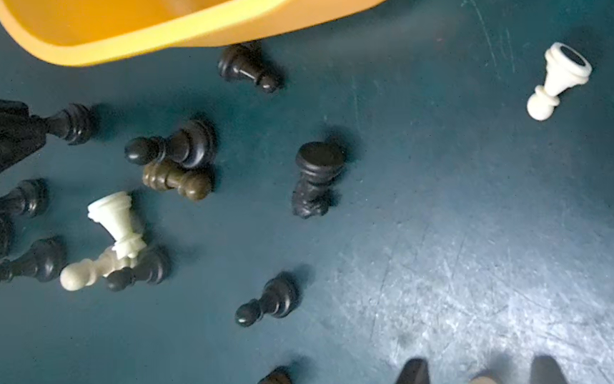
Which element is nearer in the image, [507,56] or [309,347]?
[507,56]

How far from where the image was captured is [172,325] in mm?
279

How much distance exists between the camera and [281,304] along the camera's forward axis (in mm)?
227

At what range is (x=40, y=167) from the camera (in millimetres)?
329

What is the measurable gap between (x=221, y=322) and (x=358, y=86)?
127 mm

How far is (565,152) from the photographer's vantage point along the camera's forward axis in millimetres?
150

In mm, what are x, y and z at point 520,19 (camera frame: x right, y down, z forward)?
(74, -56, 152)

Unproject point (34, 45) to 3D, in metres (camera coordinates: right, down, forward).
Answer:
(-0.085, -0.047, 0.190)

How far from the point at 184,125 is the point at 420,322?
13.4 centimetres

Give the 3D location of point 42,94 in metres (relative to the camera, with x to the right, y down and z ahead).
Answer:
(-0.138, -0.054, 0.321)

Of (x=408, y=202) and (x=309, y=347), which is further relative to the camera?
(x=309, y=347)

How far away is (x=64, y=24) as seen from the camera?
0.658ft

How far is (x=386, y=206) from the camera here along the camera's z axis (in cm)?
19.7

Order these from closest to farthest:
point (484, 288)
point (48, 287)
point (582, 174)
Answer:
point (582, 174)
point (484, 288)
point (48, 287)

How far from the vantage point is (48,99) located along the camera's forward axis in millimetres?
318

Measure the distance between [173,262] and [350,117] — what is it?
0.121m

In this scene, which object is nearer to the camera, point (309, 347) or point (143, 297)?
point (309, 347)

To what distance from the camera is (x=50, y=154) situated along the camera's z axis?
0.322m

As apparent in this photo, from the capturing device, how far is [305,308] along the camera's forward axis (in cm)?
22.8

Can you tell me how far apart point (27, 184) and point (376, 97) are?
0.710 ft

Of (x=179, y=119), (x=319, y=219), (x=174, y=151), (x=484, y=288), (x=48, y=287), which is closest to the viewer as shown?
(x=484, y=288)

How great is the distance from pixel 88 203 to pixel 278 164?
0.127 m

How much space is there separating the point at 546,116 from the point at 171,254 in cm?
19.5
